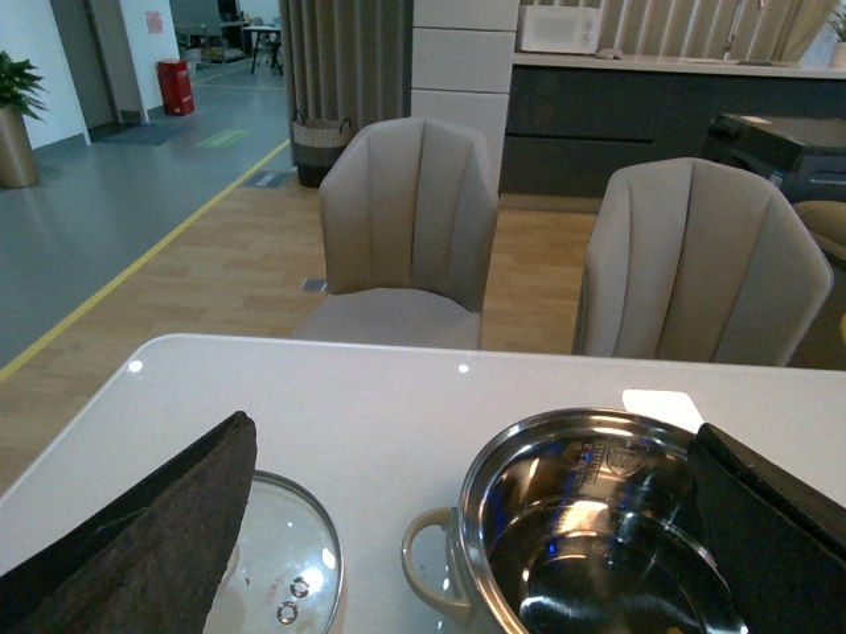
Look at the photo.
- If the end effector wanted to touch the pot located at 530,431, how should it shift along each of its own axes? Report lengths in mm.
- 78 mm right, then 213 mm down, then 243 mm forward
